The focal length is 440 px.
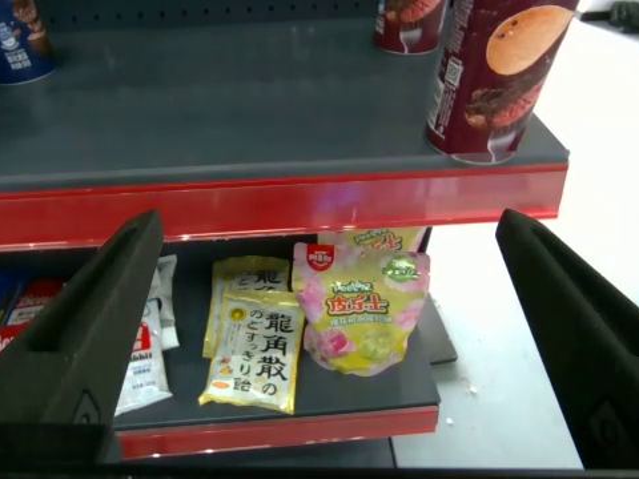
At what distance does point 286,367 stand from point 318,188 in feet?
1.37

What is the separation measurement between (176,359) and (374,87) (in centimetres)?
49.8

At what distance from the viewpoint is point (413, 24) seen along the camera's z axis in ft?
1.40

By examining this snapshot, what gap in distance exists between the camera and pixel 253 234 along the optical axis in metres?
0.31

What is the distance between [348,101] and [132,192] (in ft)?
0.63

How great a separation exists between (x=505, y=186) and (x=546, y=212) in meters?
0.04

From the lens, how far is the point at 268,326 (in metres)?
0.69

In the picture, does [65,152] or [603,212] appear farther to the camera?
[603,212]

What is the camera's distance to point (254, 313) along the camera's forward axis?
703 millimetres

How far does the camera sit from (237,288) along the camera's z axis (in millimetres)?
734

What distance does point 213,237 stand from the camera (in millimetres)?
308

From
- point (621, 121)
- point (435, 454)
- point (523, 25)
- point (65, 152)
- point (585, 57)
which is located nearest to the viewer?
point (523, 25)

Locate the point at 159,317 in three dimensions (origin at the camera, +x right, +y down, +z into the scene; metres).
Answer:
(-0.254, 0.123, 0.678)

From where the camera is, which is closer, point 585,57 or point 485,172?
point 485,172

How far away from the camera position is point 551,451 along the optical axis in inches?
44.00

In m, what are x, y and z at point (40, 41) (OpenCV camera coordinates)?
(-0.260, -0.184, 0.391)

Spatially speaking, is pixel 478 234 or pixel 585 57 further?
pixel 585 57

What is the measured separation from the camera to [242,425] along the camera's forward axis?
614mm

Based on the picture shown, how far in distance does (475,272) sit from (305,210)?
127.4 cm

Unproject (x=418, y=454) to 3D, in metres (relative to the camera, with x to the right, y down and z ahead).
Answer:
(0.243, 0.532, 1.099)

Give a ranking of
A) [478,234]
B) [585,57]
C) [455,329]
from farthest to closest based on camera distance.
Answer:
[585,57]
[478,234]
[455,329]

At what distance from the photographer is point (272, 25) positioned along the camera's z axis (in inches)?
19.76

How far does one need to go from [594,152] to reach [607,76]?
0.66m
